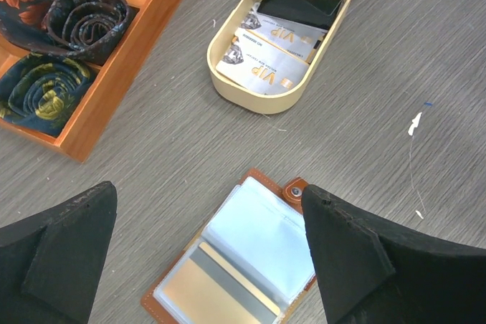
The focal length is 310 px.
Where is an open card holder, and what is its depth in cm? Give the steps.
Location: (254, 251)
Opposite edges: (202, 227), (297, 306)
Apparent size = √((297 − 202)² + (306 − 227)²) = 124 px
Real size ≈ 10.2 cm
Distance from the camera = focal length × real size ÷ apparent size = 310 × 10.2 ÷ 124 = 25.5 cm
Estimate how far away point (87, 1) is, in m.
0.34
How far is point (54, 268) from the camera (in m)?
0.09
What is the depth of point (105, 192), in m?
0.13
